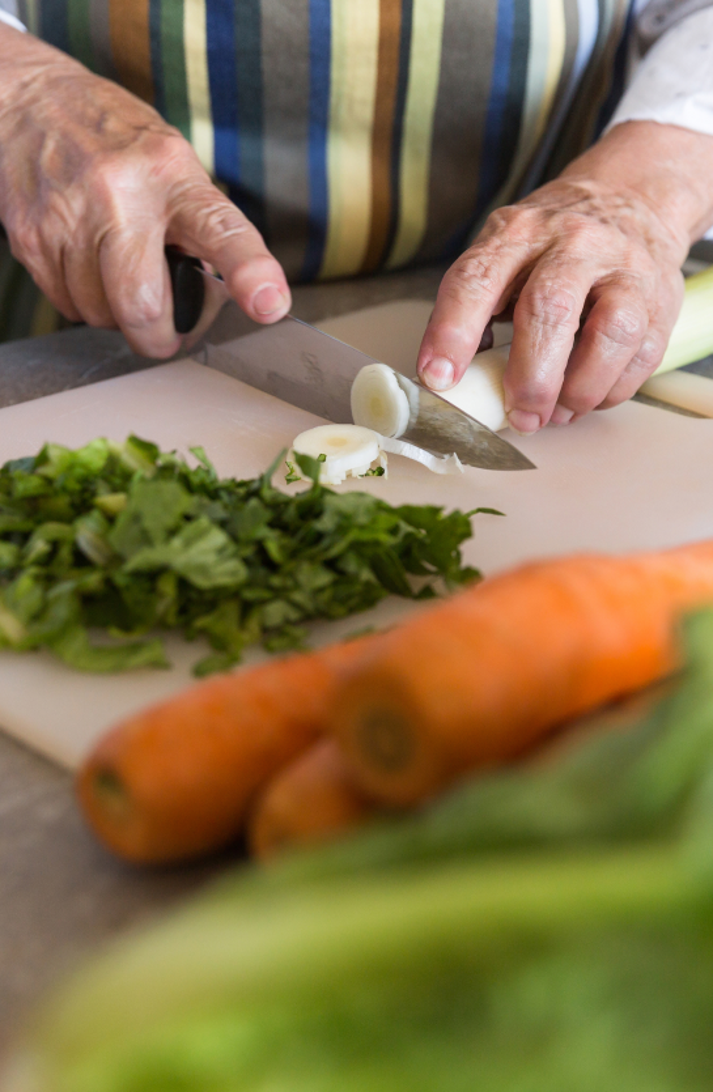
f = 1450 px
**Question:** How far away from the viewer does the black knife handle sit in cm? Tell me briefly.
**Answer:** Somewhere near 72.8 cm.

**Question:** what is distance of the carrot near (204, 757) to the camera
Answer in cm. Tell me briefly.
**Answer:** 44.6 cm.

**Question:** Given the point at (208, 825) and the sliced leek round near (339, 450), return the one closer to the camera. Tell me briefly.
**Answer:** Closer: the point at (208, 825)

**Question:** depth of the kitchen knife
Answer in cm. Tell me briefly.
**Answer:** Estimated at 70.0 cm.

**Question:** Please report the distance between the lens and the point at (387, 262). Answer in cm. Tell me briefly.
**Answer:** Maybe 90.4 cm.

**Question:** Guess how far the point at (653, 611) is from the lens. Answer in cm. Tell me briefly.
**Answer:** Estimated at 46.9 cm.

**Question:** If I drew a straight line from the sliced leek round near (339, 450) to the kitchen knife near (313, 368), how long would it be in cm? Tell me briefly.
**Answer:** It's about 7.4 cm.

